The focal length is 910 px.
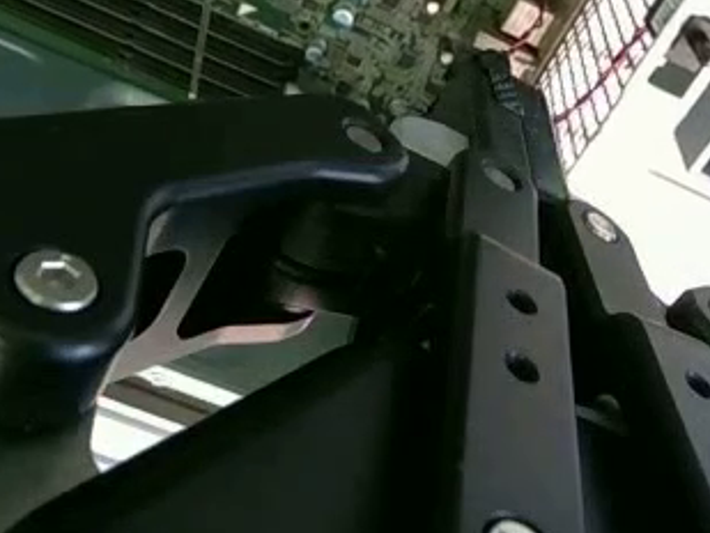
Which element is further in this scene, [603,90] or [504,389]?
[603,90]

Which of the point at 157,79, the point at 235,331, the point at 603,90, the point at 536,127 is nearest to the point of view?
the point at 235,331

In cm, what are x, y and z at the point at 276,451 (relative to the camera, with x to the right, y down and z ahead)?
(-0.6, 1.5, 7.6)

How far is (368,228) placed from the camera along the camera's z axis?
111 mm

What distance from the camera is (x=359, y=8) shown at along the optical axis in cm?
35.2

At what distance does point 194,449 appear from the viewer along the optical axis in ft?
0.243

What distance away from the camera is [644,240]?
430 mm

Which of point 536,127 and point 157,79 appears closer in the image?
point 536,127

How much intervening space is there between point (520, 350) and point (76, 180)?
1.78 inches

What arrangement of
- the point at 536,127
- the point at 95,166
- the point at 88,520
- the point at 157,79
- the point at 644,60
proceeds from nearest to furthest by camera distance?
the point at 88,520 < the point at 95,166 < the point at 536,127 < the point at 644,60 < the point at 157,79

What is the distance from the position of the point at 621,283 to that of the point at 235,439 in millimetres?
59

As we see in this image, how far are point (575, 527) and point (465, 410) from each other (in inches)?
0.50

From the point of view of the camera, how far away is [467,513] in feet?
0.224

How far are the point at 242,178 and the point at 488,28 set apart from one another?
9.93 inches

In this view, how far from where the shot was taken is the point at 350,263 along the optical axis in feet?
0.367

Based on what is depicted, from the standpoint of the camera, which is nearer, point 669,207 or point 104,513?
point 104,513

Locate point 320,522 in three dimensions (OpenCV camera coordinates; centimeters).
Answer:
(-0.2, 1.9, 7.2)

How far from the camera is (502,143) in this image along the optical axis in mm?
136

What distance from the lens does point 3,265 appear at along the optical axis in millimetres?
76

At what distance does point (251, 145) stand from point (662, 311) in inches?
2.20

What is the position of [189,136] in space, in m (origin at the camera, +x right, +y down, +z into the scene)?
(-0.018, -0.014, 0.100)

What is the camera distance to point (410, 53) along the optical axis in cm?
36.2

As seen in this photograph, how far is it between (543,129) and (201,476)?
9.6cm
